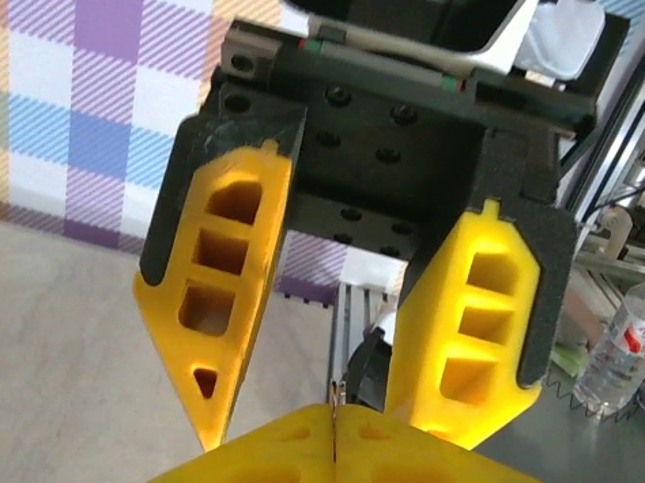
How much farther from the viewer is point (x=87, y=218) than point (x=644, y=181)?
5.0 inches

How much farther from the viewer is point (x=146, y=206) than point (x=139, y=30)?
4.6 inches

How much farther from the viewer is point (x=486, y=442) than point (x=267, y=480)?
21.5 inches

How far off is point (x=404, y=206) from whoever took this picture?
6.1 inches

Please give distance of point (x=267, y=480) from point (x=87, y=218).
33.3 inches

